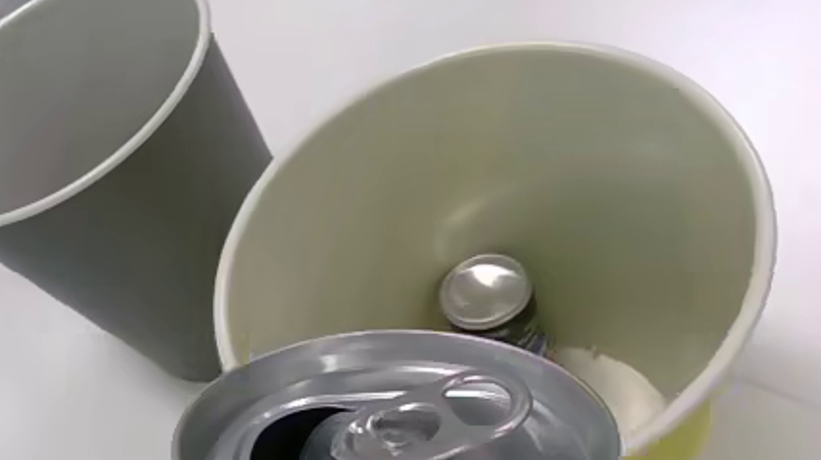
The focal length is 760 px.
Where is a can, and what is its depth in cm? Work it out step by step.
Pixel: (497, 298)
Edges: (444, 282), (536, 309)
Size in the image = sqrt((536 - 444)**2 + (309 - 282)**2) = 96 px
Actual size ~ 5.2 cm
Depth = focal length * actual size / size in the image = 760 * 5.2 / 96 = 41.2 cm
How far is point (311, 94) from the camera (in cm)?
70.7
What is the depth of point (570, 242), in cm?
40.0
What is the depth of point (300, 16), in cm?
77.5
